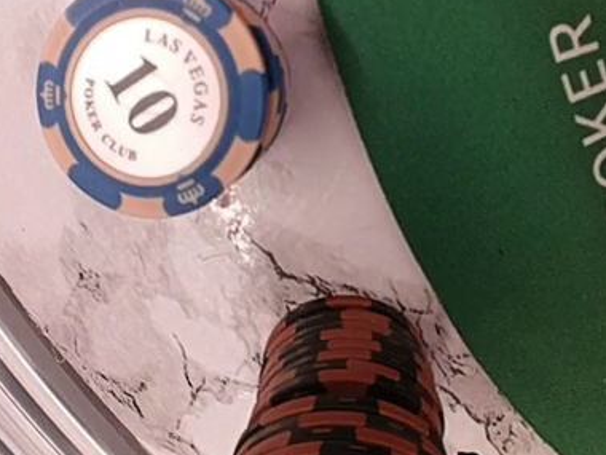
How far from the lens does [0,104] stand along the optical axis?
0.380 feet

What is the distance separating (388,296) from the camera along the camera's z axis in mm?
123

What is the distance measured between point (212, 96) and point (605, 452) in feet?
0.46

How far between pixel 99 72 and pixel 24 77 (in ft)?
0.15

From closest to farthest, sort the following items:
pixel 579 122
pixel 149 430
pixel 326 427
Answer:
pixel 326 427
pixel 579 122
pixel 149 430

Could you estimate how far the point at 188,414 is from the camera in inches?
5.54

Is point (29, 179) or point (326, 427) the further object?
point (29, 179)

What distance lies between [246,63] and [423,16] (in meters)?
0.04

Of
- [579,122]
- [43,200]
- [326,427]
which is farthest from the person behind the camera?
[43,200]

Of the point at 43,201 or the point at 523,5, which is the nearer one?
the point at 523,5

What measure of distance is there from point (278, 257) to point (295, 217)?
0.034 feet

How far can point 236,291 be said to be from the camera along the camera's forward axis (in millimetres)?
126

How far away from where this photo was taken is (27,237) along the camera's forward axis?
12.7 centimetres

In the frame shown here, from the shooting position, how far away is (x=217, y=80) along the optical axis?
0.262 ft

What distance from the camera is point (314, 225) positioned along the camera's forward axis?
11.9 cm

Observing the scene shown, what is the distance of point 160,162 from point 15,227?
66 millimetres

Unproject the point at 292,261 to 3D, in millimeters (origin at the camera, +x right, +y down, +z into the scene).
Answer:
(-2, 7, 122)

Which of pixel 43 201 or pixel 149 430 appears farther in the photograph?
pixel 149 430

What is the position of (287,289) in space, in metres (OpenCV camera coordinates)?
(-0.003, 0.014, 0.124)

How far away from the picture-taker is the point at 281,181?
11.6 centimetres

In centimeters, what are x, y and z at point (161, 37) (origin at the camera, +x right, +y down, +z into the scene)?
(-2.2, -2.8, 7.8)

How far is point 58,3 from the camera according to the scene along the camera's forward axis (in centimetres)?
10.7

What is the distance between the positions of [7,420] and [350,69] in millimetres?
150
